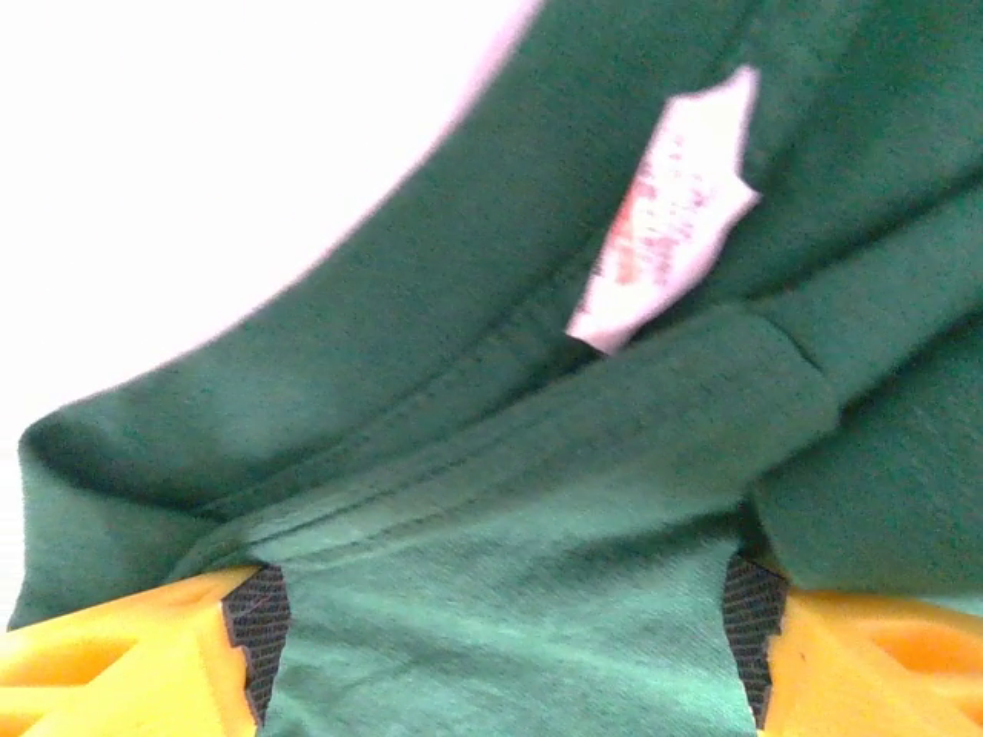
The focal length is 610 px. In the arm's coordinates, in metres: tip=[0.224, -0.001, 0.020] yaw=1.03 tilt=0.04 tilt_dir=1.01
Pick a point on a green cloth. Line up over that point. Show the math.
Green cloth: at (499, 510)
Where the gripper would land: (502, 586)
Gap right in the picture ~ 0.000 m
Gap up in the picture ~ 0.017 m
Picture right, in the arm's axes = (cos(yaw), sin(yaw)) = (cos(1.03), sin(1.03)) = (0.515, 0.857)
Picture up, in the arm's axes = (-sin(yaw), cos(yaw)) = (-0.857, 0.515)
Move = gap right * picture right + gap up * picture up = 0.000 * (0.515, 0.857) + 0.017 * (-0.857, 0.515) = (-0.015, 0.009) m
New position = tip + move = (0.224, -0.001) + (-0.015, 0.009) = (0.209, 0.008) m
Distance to move = sqrt((-0.015)**2 + 0.009**2) = 0.017 m
Lined up to begin with (within 0.02 m)? 0.017 < 0.02, so yes
